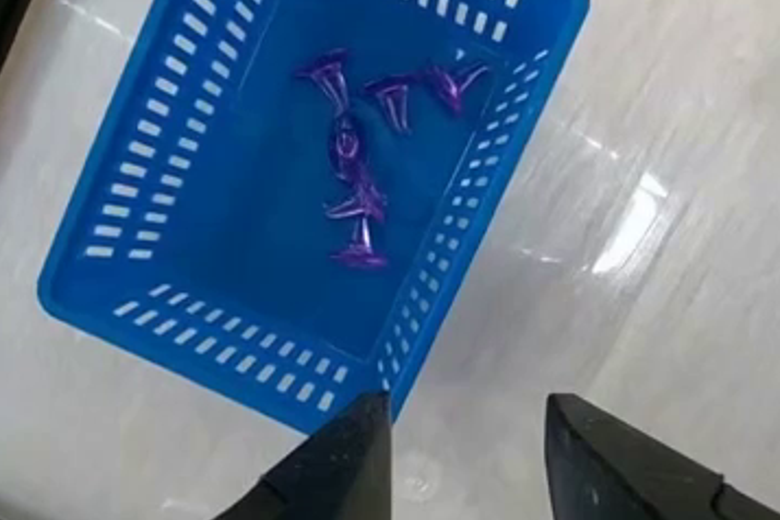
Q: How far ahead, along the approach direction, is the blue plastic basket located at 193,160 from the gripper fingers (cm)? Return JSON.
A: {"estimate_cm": 15.3}
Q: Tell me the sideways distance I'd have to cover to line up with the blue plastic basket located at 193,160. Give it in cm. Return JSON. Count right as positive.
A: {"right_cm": -8.5}
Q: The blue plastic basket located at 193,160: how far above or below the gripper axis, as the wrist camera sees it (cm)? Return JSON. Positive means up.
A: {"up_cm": 1.7}
